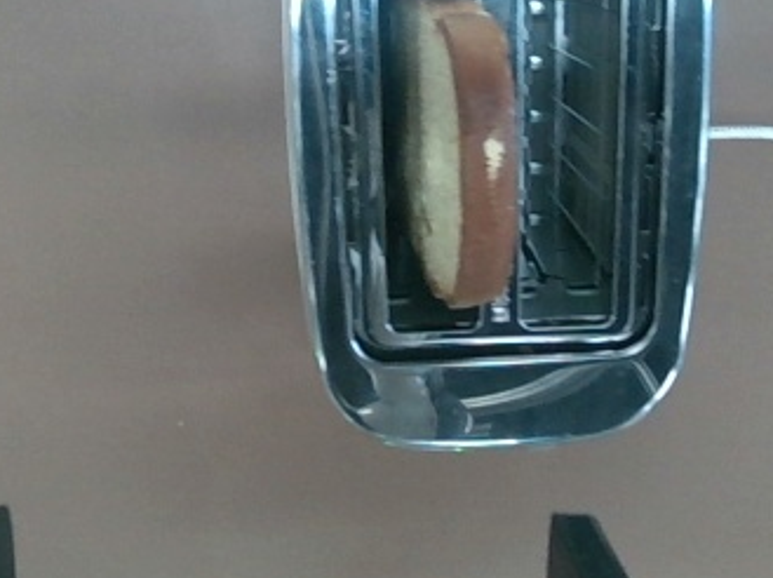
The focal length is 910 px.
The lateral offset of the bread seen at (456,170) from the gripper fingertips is 45 millimeters to the right.
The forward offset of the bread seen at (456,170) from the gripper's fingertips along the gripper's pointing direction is 131 millimeters.
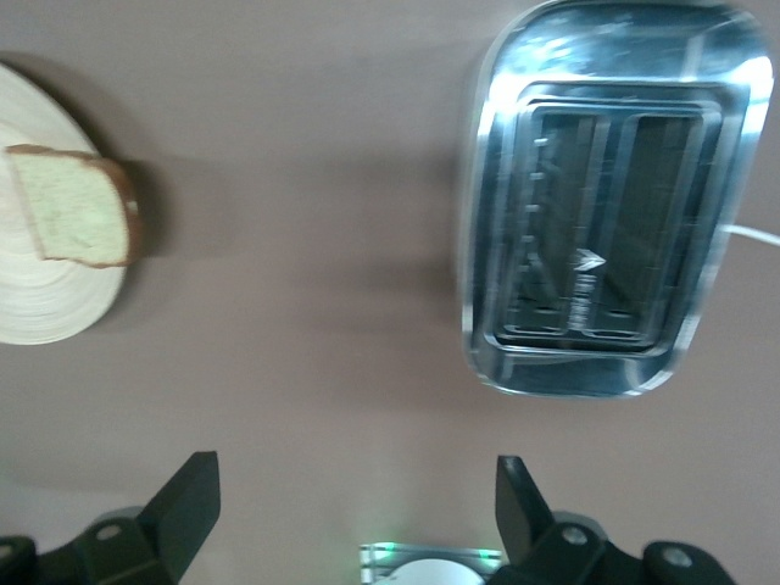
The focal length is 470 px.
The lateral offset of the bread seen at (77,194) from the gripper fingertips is 290 millimeters to the left.
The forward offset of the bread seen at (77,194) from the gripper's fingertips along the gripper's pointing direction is 304 millimeters.
